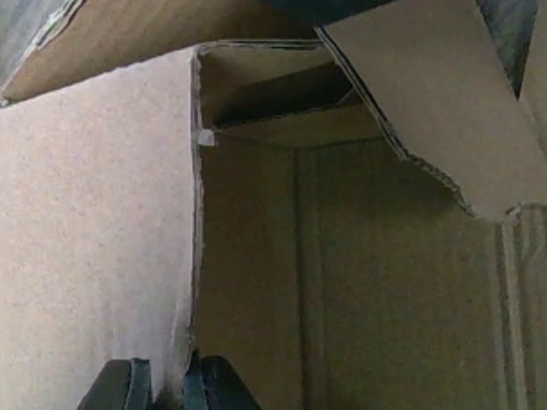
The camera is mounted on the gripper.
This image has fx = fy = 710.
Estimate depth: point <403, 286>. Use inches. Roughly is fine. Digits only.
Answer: 7
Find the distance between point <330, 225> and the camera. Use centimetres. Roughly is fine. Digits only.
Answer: 20
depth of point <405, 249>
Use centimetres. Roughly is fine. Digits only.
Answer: 19
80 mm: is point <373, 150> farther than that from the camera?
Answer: yes
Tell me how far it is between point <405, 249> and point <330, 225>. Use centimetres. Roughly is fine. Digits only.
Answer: 2
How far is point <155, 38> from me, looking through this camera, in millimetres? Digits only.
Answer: 127
